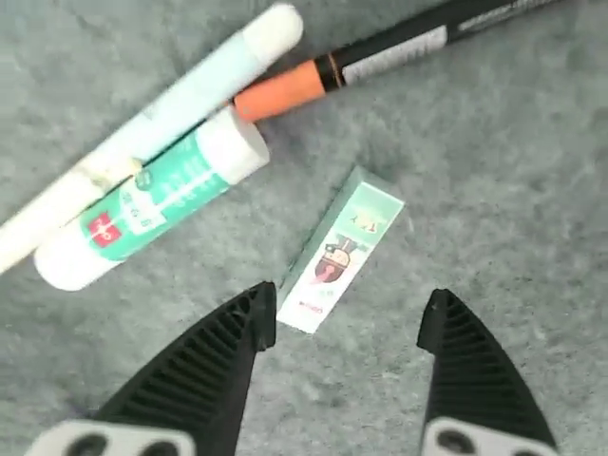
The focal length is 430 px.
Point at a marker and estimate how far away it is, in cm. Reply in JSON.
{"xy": [457, 19], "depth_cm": 11.4}
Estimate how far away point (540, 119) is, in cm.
13.5
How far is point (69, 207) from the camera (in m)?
0.137
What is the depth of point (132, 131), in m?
0.127
